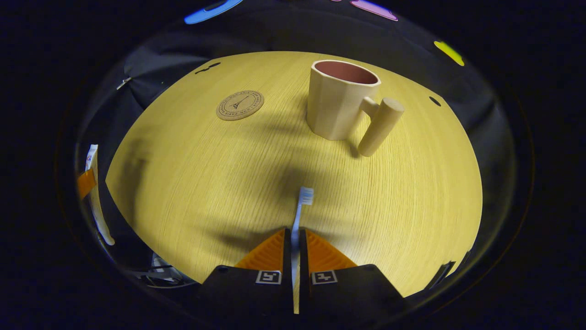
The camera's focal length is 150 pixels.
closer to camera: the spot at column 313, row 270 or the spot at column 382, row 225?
spot at column 313, row 270
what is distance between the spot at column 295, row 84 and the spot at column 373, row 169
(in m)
0.240
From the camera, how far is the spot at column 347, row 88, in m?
0.110
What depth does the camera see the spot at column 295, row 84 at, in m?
0.258
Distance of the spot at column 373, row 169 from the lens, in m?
0.170
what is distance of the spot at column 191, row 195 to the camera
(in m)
0.163
